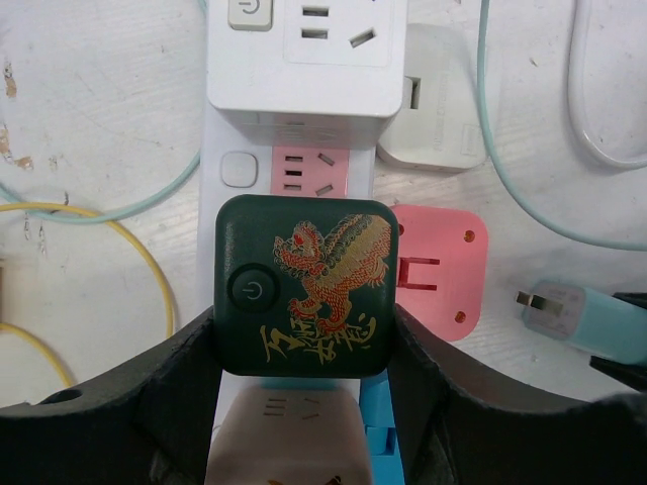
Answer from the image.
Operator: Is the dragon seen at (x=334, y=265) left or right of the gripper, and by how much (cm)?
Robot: Right 0.9 cm.
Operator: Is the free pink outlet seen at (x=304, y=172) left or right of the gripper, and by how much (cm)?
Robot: Left 0.2 cm.
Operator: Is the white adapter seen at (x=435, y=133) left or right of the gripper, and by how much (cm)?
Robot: Right 6.0 cm.
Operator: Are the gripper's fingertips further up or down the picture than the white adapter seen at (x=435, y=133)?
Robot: Down.
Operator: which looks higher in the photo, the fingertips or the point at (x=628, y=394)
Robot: The fingertips.
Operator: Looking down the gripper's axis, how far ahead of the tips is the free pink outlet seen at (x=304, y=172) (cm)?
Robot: 5.5 cm.
